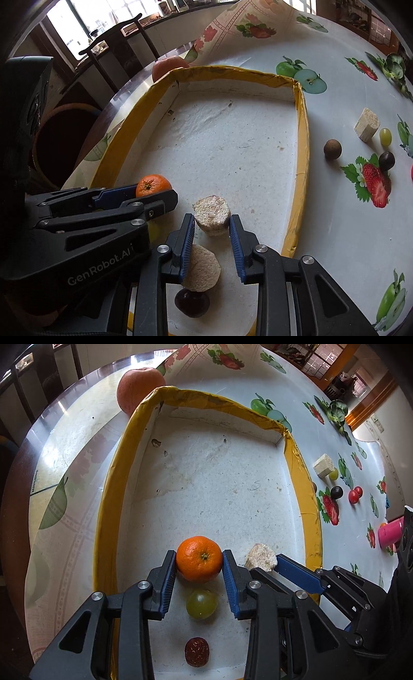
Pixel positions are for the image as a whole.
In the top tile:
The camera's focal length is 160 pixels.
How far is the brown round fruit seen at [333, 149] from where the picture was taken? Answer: 12.4cm
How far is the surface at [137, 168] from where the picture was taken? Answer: 18.3cm
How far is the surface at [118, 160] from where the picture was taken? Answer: 16.1cm
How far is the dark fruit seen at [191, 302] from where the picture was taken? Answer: 9.2cm
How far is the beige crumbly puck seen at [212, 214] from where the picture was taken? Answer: 12.2cm
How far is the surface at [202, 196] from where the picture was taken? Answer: 15.1cm
